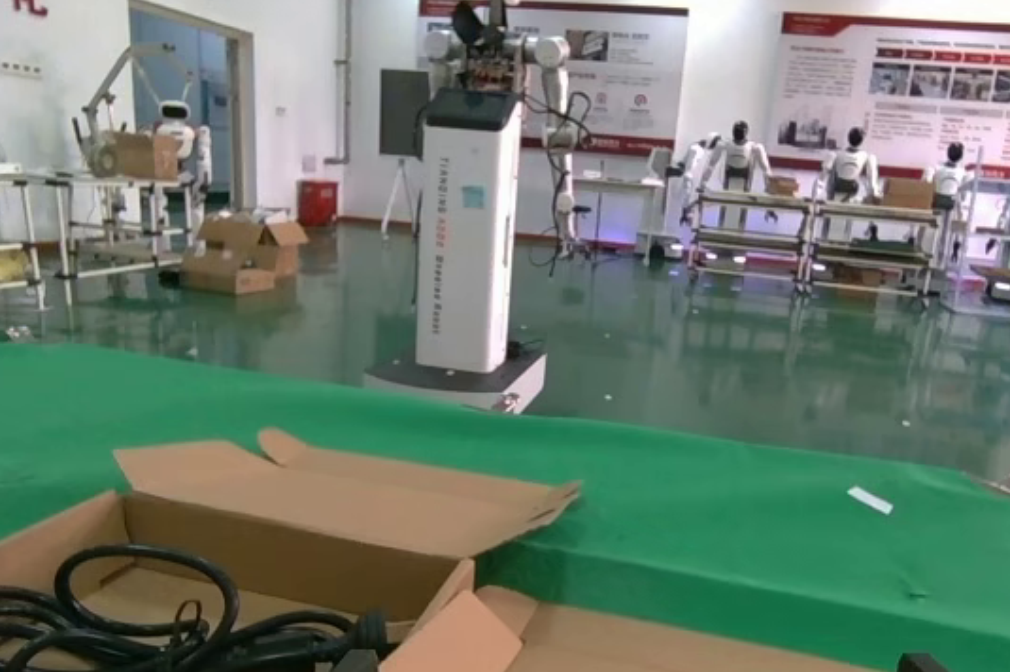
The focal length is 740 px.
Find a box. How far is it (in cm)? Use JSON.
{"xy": [903, 193], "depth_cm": 574.6}
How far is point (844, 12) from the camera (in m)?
5.930
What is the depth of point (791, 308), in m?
5.291
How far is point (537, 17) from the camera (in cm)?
627.3
